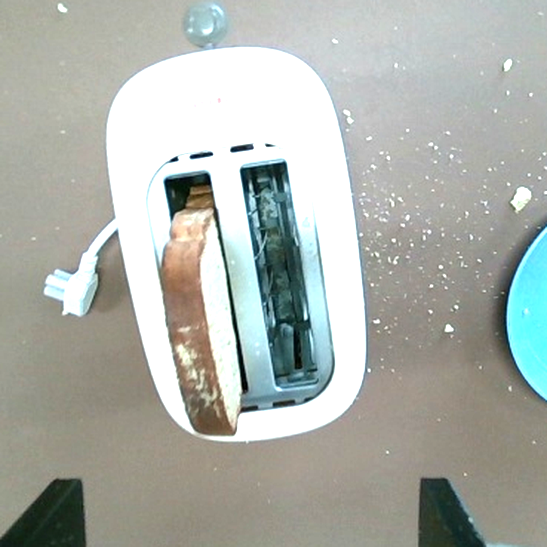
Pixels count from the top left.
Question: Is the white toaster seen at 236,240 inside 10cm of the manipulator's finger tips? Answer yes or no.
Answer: No.

